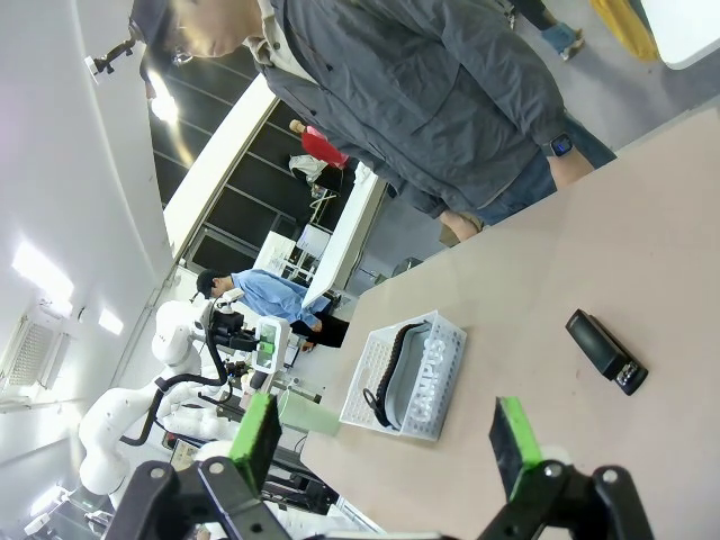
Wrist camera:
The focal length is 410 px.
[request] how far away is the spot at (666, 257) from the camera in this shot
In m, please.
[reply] approx. 0.355 meters
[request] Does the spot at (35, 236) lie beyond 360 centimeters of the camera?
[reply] no
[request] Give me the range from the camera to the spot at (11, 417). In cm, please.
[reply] approx. 250.9 centimeters
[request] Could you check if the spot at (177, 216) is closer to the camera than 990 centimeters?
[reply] yes
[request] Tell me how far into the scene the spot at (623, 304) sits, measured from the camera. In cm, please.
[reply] approx. 40.4 centimeters
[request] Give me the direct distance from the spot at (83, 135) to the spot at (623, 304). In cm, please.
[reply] approx. 316.7 centimeters
